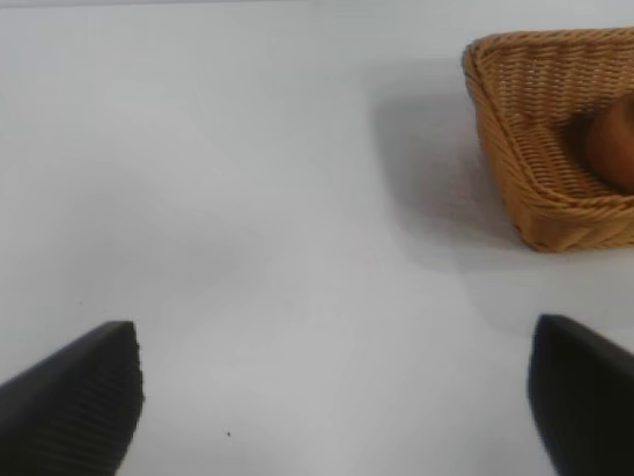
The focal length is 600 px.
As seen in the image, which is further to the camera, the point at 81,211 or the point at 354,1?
the point at 354,1

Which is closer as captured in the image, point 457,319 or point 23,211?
point 457,319

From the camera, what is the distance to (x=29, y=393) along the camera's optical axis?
9.0 centimetres

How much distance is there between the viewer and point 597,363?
96 mm

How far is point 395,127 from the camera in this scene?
0.54 m

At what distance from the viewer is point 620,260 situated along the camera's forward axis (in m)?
0.44

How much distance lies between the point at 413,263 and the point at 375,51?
268 millimetres

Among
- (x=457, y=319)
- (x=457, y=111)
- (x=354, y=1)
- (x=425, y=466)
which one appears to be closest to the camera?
(x=425, y=466)

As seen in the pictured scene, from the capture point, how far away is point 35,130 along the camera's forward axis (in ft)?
1.75

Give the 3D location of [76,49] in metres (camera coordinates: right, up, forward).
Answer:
(-0.238, 0.187, 0.607)

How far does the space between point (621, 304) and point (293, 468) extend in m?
0.26

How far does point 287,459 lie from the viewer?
13.74 inches

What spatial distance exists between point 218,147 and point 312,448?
10.87 inches

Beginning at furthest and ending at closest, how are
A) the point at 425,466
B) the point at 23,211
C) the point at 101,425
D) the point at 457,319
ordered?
the point at 23,211
the point at 457,319
the point at 425,466
the point at 101,425

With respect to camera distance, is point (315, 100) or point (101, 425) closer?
point (101, 425)

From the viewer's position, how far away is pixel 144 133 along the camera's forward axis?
532 millimetres

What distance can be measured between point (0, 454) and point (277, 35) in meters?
0.60

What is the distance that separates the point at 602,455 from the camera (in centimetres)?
8.9

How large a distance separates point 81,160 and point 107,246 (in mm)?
100

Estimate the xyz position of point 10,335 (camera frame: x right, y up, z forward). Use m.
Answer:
(-0.201, -0.064, 0.405)

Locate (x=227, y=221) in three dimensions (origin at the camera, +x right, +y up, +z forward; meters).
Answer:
(-0.070, 0.013, 0.468)

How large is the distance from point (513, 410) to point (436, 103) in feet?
0.99

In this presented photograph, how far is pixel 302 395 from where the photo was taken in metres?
0.37
